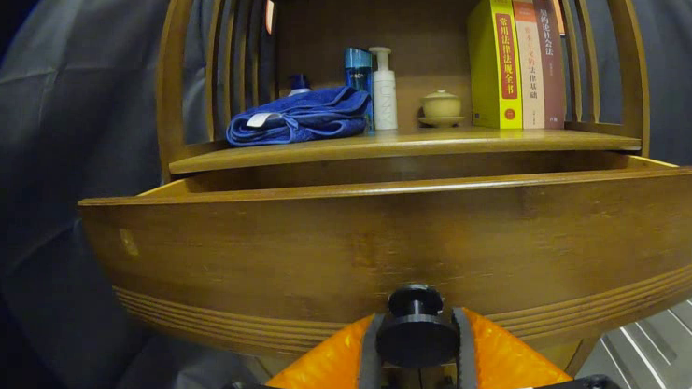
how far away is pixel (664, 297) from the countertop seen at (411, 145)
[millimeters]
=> 277 mm
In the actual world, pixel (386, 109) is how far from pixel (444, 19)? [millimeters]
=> 274 mm
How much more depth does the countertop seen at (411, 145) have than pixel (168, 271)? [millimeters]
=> 75 mm
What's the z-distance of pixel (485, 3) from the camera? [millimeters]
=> 384 mm
